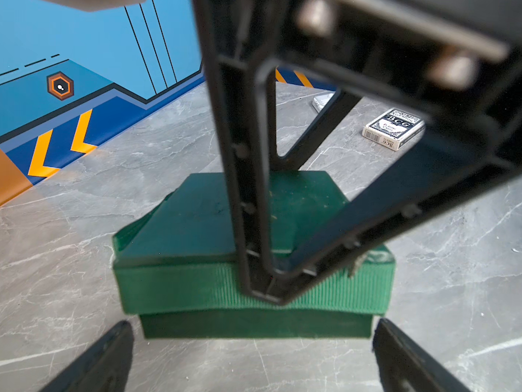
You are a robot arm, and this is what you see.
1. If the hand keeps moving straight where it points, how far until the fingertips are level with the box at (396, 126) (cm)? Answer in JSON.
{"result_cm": 36.7}
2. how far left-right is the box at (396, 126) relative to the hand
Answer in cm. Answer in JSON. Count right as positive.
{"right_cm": 24.5}
